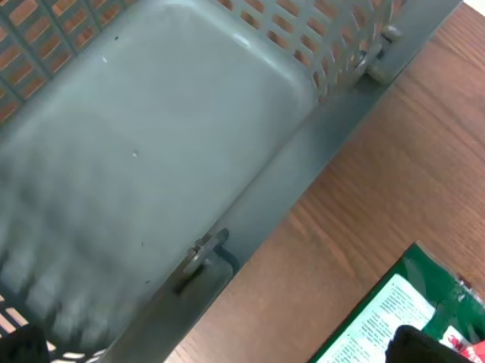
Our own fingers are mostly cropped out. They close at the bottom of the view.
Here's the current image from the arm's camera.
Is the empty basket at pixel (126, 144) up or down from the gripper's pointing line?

Shift down.

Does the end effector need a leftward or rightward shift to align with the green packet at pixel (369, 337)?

My answer: right.

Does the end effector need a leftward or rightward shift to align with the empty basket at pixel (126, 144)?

My answer: left.

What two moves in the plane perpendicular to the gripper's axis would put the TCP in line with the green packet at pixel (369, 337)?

Go 151 mm right and 212 mm down.

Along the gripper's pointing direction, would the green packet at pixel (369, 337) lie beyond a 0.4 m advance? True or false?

false

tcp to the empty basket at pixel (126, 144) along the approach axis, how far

334 mm more.

